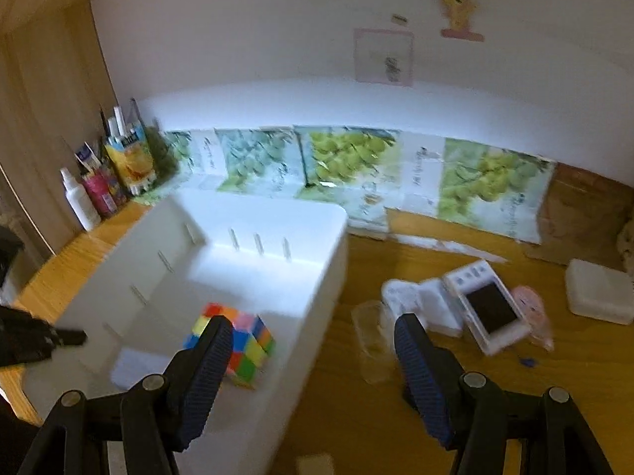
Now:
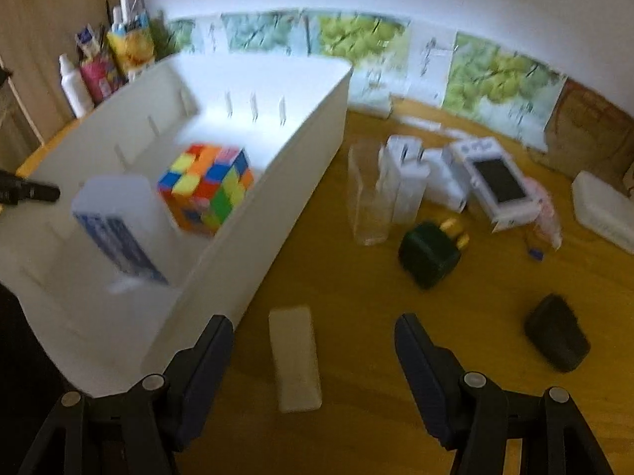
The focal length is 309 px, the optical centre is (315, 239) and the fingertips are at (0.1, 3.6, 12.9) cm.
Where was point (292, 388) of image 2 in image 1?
out of view
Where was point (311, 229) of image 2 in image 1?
[324, 375]
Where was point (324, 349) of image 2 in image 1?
out of view
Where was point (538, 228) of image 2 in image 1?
[530, 337]
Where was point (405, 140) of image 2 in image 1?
[403, 285]
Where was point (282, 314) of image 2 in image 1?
[307, 461]
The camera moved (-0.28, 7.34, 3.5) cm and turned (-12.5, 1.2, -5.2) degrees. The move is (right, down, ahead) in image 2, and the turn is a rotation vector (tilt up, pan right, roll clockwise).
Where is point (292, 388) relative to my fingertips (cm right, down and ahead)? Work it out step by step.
Match in image 1: out of view, so can't triangulate
Depth ≈ 14.6 cm
Right of the camera ≈ -1.2 cm
Down from the camera ≈ 7.7 cm
Offset = (right, down, depth) - fingertips = (-1.2, 7.7, 14.6) - (0.1, 3.6, 12.9) = (-1.3, 4.1, 1.7) cm
Between the fingers? no
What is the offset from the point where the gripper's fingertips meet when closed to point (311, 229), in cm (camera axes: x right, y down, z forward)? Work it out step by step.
Match in image 1: (324, 375)
Lens distortion: too large to triangulate
Depth ≈ 25.7 cm
Right of the camera = (x - centre x) * depth / focal length = (311 - 315) * 25.7 / 309 = -0.3 cm
Down from the camera = (y - centre y) * depth / focal length = (229 - 239) * 25.7 / 309 = -0.8 cm
Offset = (right, down, depth) - fingertips = (-0.3, -0.8, 25.7) - (0.1, 3.6, 12.9) = (-0.4, -4.4, 12.8) cm
Between the fingers? no
